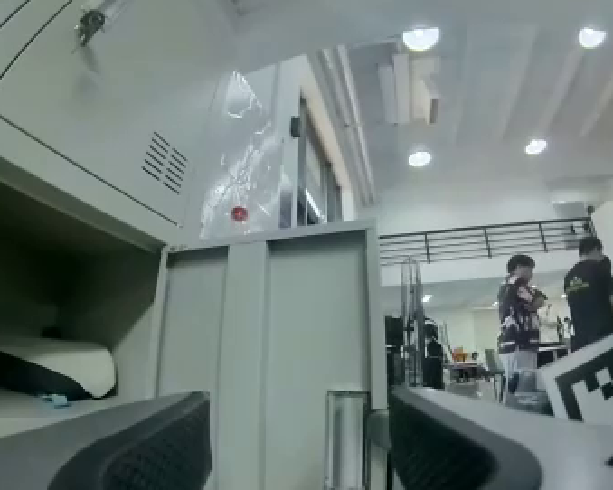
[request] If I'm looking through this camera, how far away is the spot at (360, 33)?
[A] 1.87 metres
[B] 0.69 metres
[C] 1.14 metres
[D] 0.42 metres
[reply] C
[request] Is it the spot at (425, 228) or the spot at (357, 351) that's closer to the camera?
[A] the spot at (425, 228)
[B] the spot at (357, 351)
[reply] B
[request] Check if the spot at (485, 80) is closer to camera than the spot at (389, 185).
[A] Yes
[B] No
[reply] A
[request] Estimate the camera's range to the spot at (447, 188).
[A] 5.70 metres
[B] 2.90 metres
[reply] A
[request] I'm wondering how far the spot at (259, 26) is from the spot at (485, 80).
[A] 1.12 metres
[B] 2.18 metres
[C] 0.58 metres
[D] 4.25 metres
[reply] D
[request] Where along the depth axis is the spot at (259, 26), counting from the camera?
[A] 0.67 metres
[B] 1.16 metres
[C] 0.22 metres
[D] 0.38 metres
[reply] B
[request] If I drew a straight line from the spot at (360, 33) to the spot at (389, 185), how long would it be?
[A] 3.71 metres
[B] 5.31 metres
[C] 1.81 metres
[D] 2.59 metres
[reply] B
